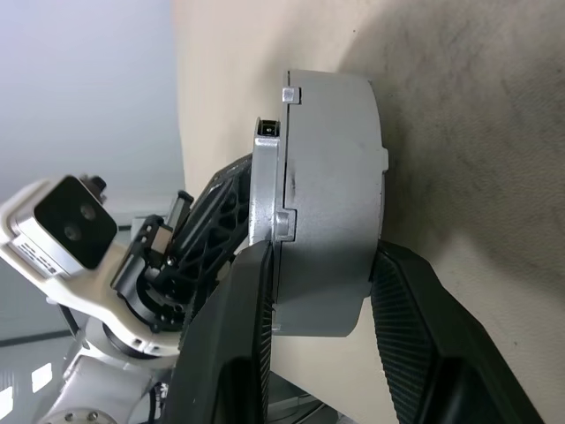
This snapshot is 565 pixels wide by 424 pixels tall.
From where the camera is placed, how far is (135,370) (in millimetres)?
212

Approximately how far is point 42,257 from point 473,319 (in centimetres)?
16.8

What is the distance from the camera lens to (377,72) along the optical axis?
0.417ft

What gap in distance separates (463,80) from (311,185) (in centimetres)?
5.2

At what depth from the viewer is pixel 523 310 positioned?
0.283 feet

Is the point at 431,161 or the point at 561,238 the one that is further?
the point at 431,161

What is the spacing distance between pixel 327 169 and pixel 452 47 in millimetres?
52

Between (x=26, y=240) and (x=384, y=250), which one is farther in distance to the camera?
(x=26, y=240)

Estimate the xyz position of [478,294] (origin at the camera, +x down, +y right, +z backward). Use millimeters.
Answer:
(23, 56, -97)

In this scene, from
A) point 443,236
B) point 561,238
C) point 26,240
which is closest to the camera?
point 561,238

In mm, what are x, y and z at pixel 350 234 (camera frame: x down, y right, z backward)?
(6, 17, -85)

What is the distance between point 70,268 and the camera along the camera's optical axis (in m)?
0.16

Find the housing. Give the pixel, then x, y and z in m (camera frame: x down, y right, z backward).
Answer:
(331, 195), at (-0.004, 0.013, -0.084)

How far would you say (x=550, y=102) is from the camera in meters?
0.07

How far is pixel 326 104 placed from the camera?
0.09 m

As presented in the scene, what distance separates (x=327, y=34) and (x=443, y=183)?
95 mm

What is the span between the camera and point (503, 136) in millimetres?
85

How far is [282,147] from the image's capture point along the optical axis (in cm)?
8.8
